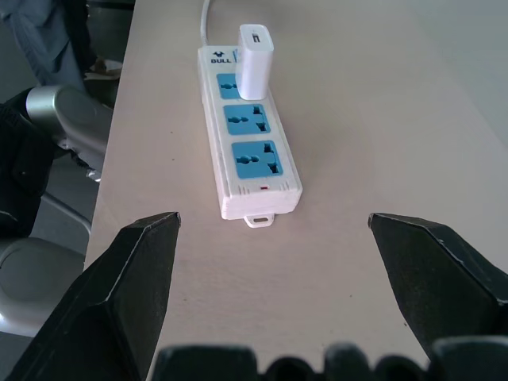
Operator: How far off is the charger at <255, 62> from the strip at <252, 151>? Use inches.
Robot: 2.7 inches
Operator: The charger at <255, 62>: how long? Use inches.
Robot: 2.3 inches
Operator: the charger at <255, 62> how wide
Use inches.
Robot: 0.9 inches
